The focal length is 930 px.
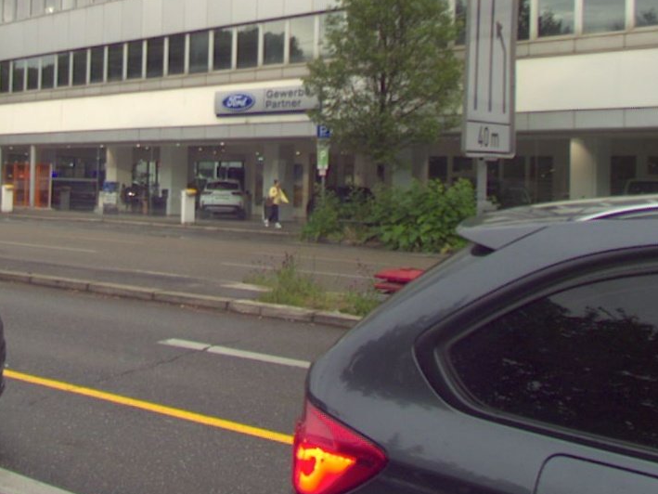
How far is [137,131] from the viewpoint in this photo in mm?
36632

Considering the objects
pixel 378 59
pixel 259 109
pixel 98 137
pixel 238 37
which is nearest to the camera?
pixel 378 59

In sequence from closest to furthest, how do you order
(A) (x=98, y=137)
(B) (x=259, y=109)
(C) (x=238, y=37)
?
(B) (x=259, y=109) → (C) (x=238, y=37) → (A) (x=98, y=137)

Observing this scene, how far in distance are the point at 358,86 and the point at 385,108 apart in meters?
4.30

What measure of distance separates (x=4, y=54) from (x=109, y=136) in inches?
374

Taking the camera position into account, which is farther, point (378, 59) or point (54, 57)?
point (54, 57)

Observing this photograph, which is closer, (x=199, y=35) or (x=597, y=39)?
(x=597, y=39)

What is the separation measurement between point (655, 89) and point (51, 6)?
31332 mm

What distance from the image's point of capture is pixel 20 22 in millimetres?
42312

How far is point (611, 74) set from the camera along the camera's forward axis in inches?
1008

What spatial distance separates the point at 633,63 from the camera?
25268 millimetres

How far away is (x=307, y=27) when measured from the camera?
3581 centimetres

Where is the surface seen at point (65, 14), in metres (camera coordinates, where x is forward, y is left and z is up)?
(39.52, 11.62, 10.06)

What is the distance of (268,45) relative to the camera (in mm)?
36507

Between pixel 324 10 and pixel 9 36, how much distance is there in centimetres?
1898

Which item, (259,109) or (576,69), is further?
(259,109)

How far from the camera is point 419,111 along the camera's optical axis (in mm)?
28825

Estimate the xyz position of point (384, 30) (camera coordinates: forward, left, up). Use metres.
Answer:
(25.07, -1.44, 5.58)

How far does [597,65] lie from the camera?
25.8 meters

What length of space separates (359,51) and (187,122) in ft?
38.9

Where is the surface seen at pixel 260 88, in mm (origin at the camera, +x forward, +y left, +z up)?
(32697, 2397, 5385)

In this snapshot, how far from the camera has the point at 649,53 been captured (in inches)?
986

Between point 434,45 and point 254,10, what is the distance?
9.50 meters
